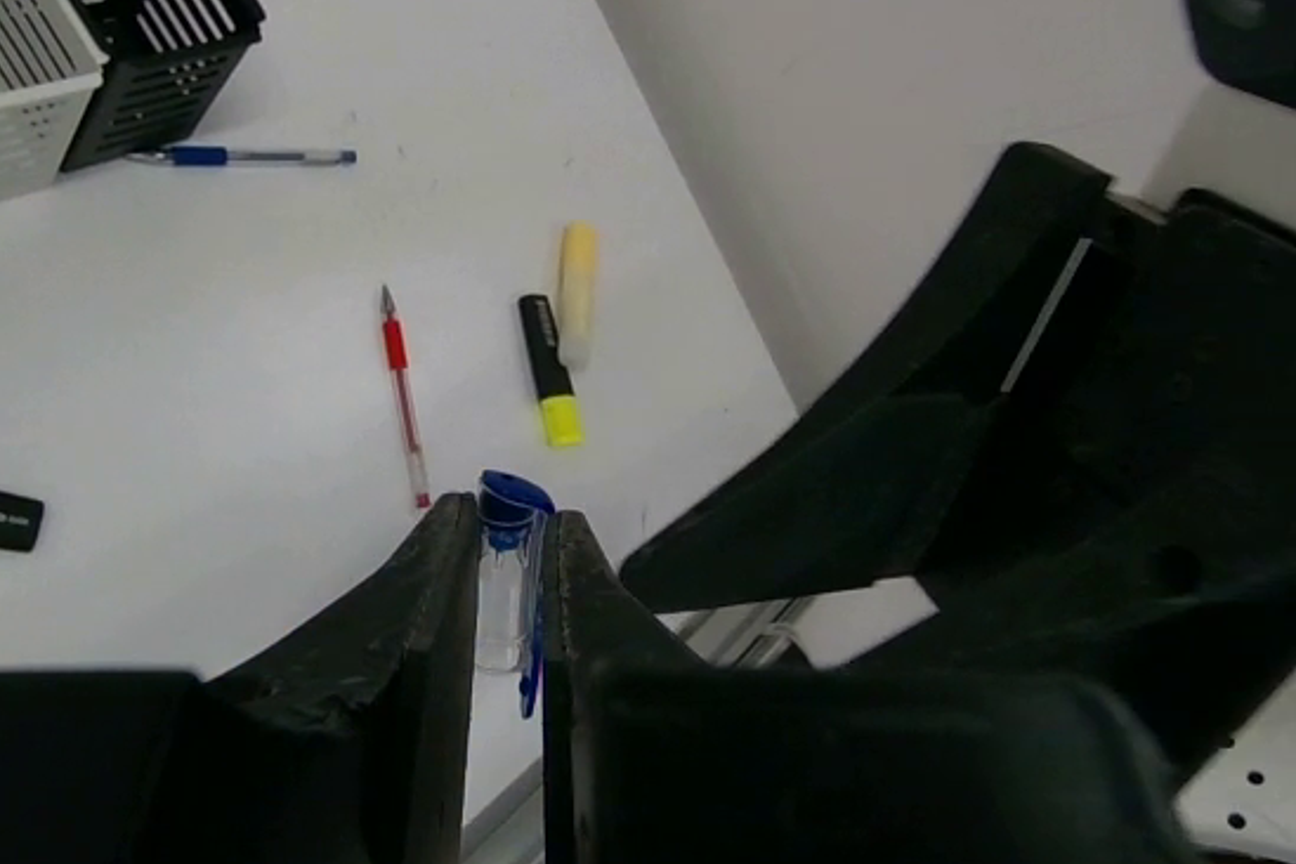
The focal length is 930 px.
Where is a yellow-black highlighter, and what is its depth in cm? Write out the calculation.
Location: (555, 390)
Endpoints: (533, 296), (566, 444)
Size in pixels = sqrt((566 - 533)^2 + (444 - 296)^2) = 152 px
True size: about 10.2 cm
Depth = focal length * true size / size in pixels = 930 * 10.2 / 152 = 62.4 cm
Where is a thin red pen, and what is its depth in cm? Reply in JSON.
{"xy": [388, 303], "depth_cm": 56.1}
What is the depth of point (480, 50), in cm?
67.1
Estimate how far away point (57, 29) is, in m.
0.386
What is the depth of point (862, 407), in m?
0.182
